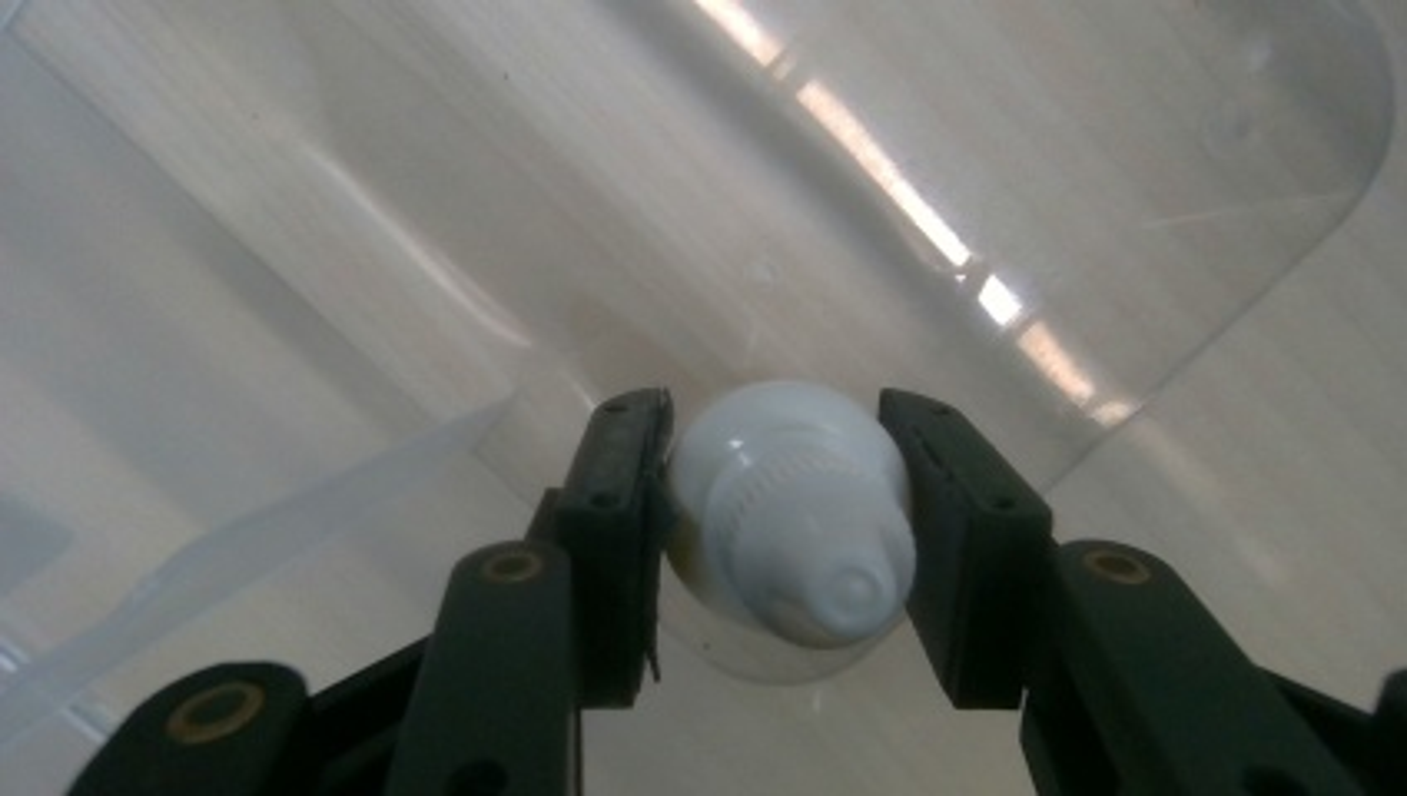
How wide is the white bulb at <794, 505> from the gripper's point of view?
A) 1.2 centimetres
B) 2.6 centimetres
B
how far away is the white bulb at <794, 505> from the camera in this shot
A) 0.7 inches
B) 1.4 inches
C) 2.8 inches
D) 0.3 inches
C
